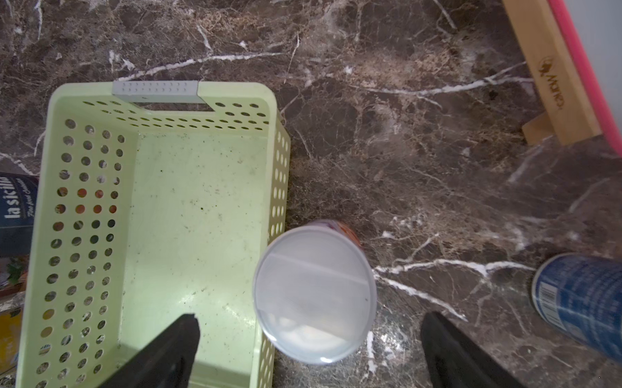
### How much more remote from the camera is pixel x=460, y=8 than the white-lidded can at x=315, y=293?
~11.2 cm.

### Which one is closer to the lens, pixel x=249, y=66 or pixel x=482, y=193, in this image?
Pixel x=482, y=193.

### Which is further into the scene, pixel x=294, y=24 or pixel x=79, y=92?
Pixel x=294, y=24.

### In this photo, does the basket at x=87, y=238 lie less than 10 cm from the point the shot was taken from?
No.

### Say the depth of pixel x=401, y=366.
~22.4 cm.

